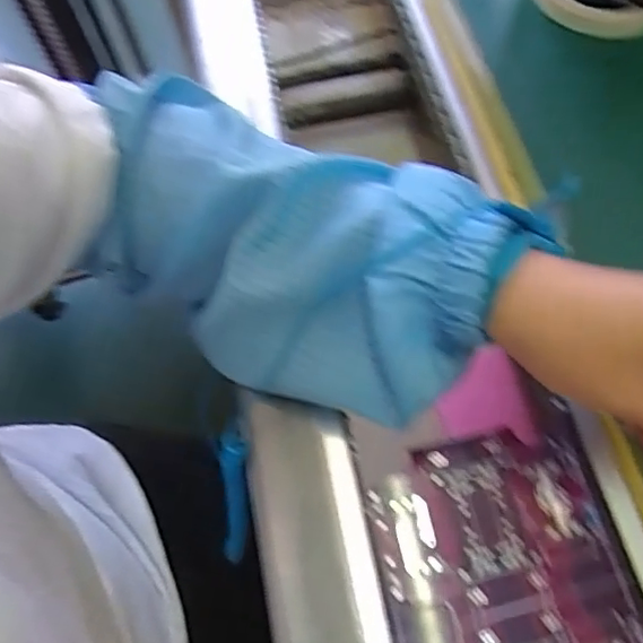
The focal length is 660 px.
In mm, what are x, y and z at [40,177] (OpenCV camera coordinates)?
(-119, -62, 297)

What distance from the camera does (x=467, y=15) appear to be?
487 mm

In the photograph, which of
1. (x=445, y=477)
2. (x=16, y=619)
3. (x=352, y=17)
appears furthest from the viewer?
(x=352, y=17)

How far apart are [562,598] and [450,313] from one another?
0.462 feet

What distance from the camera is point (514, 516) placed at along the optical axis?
304mm

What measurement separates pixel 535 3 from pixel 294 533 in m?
0.397

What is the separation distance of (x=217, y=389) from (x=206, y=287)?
0.757m

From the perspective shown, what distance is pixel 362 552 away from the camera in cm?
30.4

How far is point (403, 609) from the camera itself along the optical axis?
0.292 meters

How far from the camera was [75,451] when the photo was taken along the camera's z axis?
0.478m

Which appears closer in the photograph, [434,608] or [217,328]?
[434,608]

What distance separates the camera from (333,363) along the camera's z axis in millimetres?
290

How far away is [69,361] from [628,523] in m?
0.960

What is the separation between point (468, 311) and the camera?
0.257 meters

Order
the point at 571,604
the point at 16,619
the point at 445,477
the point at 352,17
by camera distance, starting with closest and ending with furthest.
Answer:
the point at 16,619
the point at 571,604
the point at 445,477
the point at 352,17

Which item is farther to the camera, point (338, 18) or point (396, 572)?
point (338, 18)

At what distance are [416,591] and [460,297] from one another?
137 millimetres

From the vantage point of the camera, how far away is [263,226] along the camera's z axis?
0.291 metres

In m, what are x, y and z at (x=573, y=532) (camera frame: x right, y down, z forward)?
(0.119, 0.099, 0.298)

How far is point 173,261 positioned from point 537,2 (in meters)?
0.324

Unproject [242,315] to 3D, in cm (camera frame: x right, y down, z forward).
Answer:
(-3.5, -0.3, 30.5)

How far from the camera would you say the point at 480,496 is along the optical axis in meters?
0.311

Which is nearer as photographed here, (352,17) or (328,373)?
(328,373)
